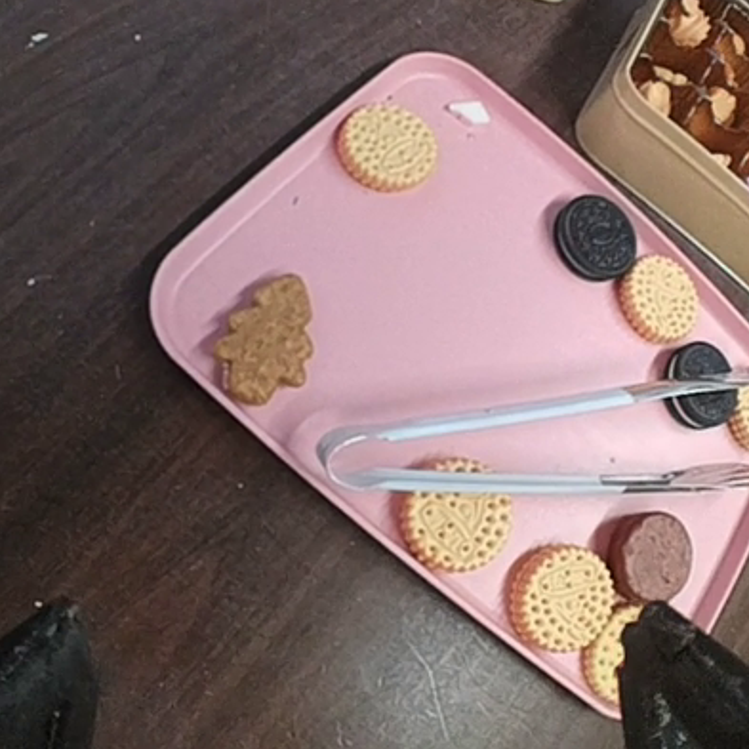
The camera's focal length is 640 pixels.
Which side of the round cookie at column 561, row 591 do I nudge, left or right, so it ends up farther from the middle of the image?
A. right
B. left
B
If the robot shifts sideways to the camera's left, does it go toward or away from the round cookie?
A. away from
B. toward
A
